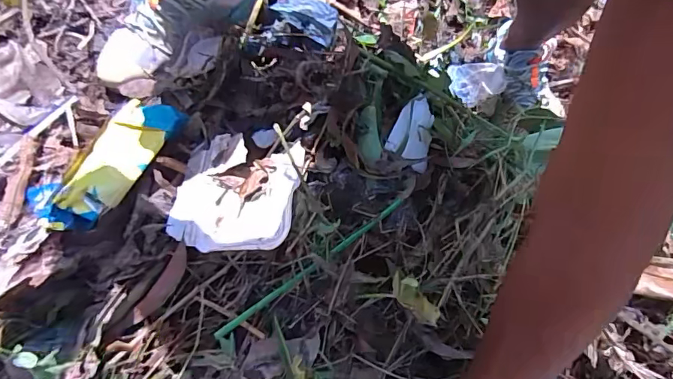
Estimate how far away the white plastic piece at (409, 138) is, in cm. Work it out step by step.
Opposite edges: (426, 98), (397, 158)
True size ≈ 9.3 cm
Size in pixels = √((426 − 397)² + (158 − 98)²) = 67 px
Focal length ≈ 460 px
Distance = focal length × true size ÷ size in pixels = 460 × 9.3 ÷ 67 = 63.9 cm
